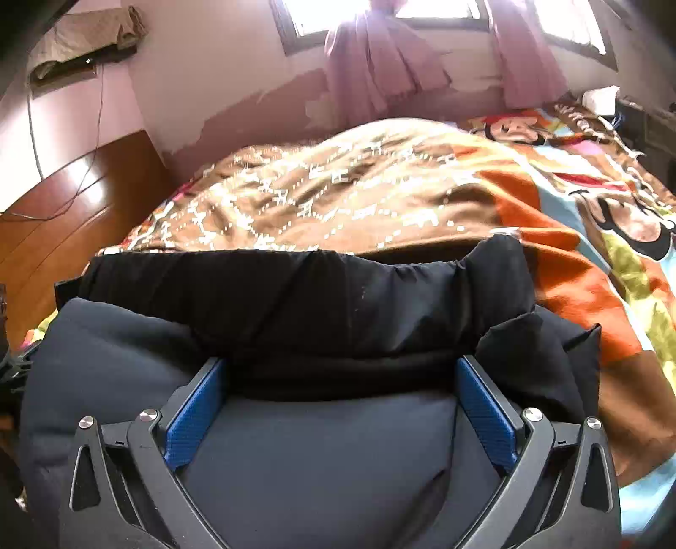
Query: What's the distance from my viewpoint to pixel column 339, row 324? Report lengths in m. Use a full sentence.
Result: The picture puts pixel column 339, row 324 at a depth of 0.107 m.
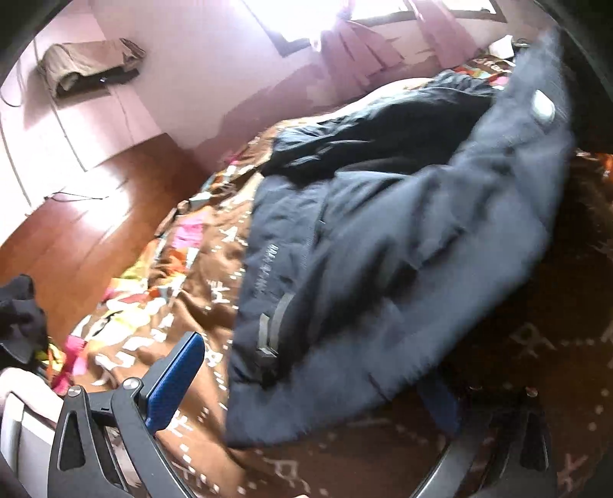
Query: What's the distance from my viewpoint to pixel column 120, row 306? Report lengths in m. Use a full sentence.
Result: The picture puts pixel column 120, row 306 at a depth of 0.425 m.
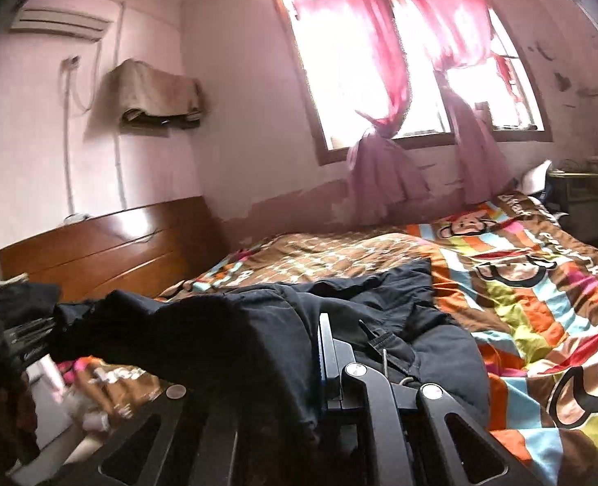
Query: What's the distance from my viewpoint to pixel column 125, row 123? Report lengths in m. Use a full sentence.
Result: The picture puts pixel column 125, row 123 at a depth of 1.161 m.
